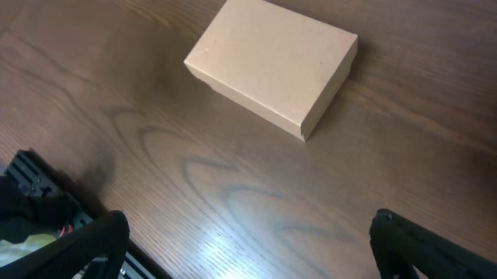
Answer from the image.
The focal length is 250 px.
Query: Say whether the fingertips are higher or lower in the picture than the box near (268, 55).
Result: lower
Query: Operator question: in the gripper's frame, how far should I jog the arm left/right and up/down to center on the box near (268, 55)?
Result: 2.7 centimetres right, then 3.3 centimetres up
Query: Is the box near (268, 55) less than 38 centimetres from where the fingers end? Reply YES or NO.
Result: YES
